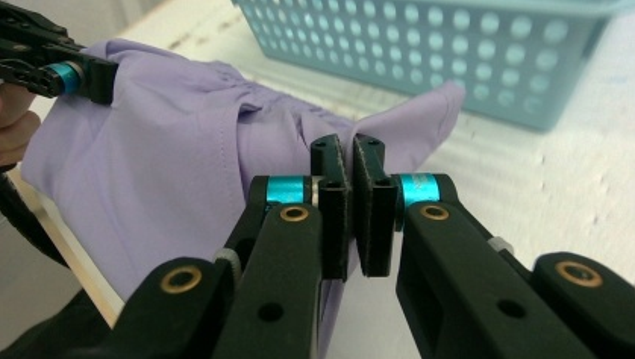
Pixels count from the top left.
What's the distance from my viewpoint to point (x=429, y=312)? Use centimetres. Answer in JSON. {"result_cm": 6.9}
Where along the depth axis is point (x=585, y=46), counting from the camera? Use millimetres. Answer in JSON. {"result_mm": 150}
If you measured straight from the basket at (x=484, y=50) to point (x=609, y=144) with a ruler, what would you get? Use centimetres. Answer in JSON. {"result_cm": 9.1}
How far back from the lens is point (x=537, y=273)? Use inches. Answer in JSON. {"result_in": 2.4}
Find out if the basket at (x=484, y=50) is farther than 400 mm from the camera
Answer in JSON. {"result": false}
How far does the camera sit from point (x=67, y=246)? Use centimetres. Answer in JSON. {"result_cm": 25.2}
